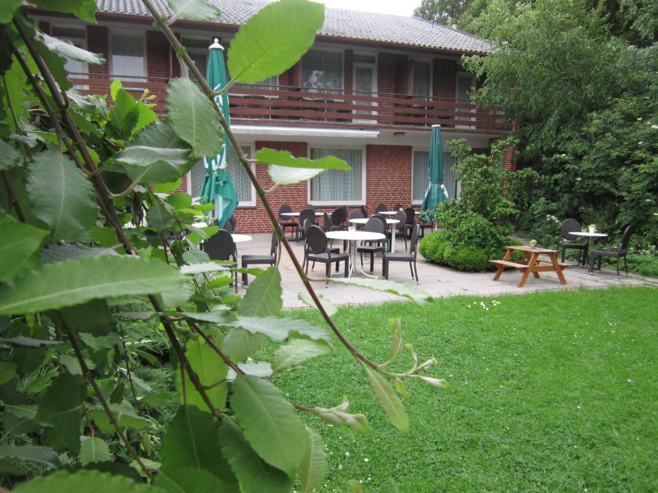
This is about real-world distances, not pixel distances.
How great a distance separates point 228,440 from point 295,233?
49.4 ft

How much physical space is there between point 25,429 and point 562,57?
1670 centimetres

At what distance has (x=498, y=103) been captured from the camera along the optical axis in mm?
16000

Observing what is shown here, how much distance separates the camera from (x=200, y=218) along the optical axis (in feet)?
3.31

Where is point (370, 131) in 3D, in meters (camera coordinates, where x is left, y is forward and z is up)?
(-1.32, 15.73, 3.68)

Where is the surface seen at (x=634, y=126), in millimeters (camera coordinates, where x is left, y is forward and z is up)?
(-8042, 12961, 3154)

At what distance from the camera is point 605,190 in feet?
45.0

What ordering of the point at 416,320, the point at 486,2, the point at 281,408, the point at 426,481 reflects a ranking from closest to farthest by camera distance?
the point at 281,408
the point at 426,481
the point at 416,320
the point at 486,2

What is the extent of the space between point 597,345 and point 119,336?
5536 mm

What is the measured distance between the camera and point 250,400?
15.9 inches

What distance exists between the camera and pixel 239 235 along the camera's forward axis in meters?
8.33

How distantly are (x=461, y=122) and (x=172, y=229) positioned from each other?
16993 mm

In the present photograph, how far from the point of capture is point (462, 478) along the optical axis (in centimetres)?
289

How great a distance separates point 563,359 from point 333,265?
603 cm

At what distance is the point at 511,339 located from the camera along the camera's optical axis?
5375 millimetres

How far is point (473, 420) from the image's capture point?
3.59 metres

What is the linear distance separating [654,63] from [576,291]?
31.5ft

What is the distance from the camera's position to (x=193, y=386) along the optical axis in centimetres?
47

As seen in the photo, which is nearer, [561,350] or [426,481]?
[426,481]

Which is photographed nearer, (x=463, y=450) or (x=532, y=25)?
(x=463, y=450)

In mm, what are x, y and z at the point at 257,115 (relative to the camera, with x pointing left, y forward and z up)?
(2196, 15094, 4008)

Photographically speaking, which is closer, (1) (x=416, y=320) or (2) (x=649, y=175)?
(1) (x=416, y=320)

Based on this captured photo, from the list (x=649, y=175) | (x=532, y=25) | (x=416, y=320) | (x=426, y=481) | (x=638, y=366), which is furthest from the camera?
(x=532, y=25)
